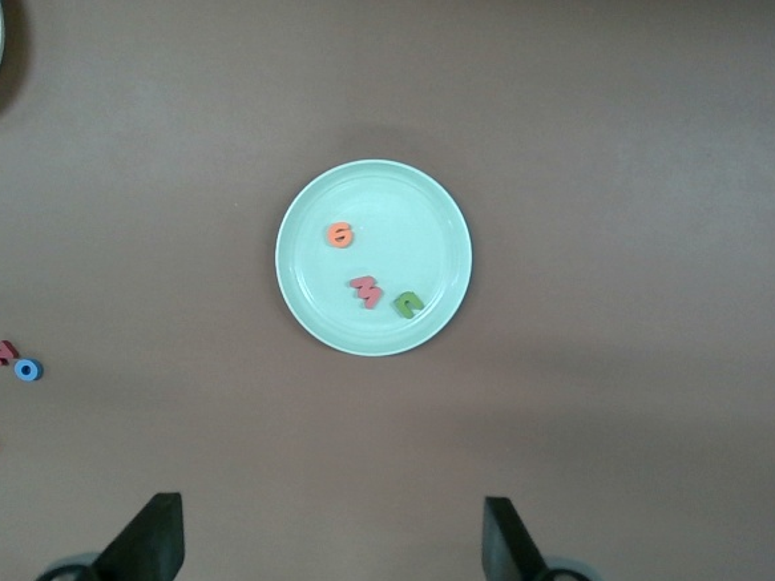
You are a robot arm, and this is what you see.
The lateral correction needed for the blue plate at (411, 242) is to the right.
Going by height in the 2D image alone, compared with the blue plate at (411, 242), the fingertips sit lower.
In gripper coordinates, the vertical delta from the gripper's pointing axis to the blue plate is 0.10 m up.
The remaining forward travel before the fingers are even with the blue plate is 0.39 m.
